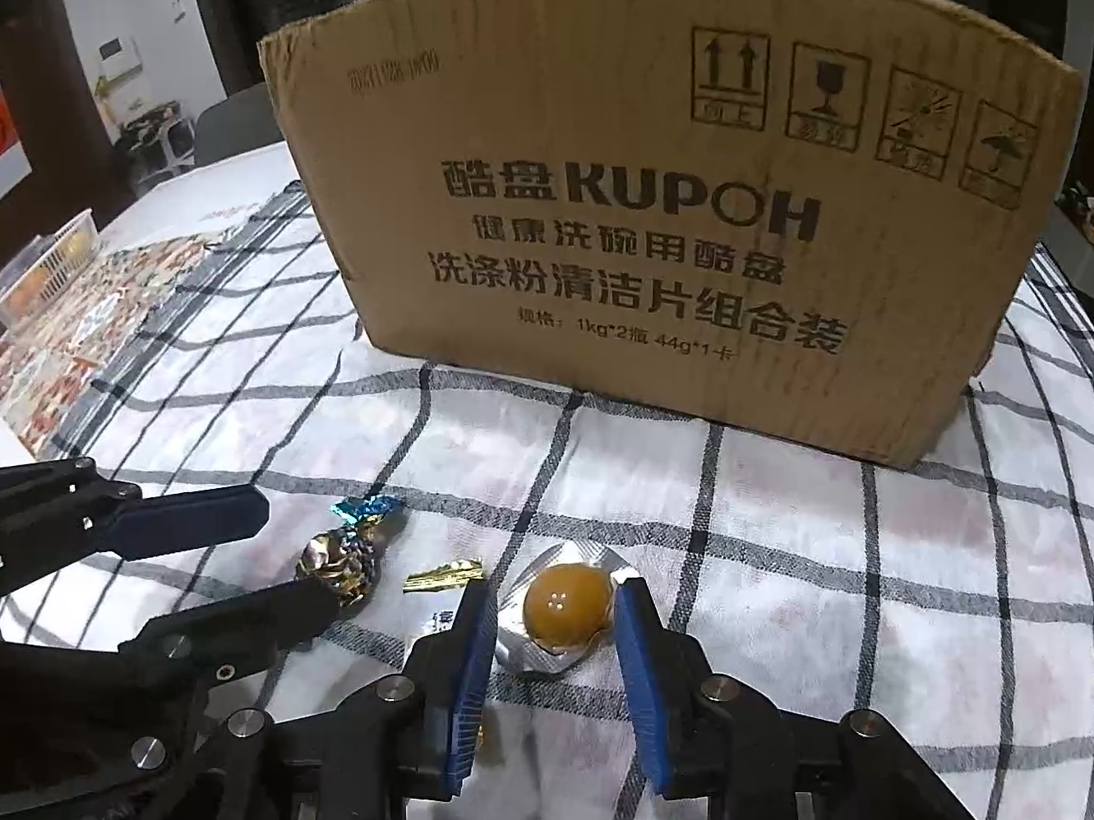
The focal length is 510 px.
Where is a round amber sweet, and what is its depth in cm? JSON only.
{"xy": [568, 601], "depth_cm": 13.1}
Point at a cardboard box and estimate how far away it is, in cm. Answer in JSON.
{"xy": [750, 192], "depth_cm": 10.1}
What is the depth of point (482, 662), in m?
0.097
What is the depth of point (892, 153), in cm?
7.6
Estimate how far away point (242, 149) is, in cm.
64.5
